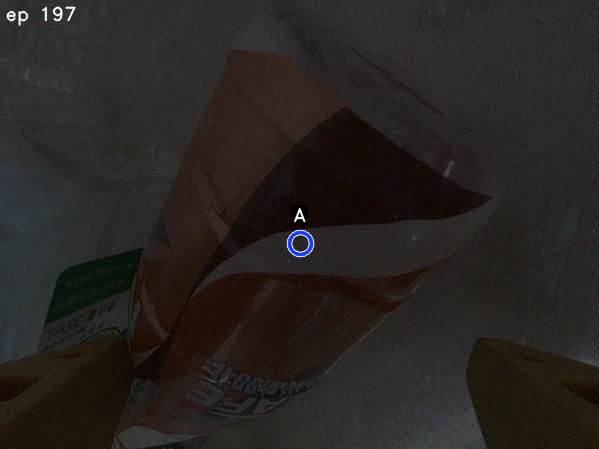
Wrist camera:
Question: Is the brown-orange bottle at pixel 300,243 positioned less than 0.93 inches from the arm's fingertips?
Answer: no

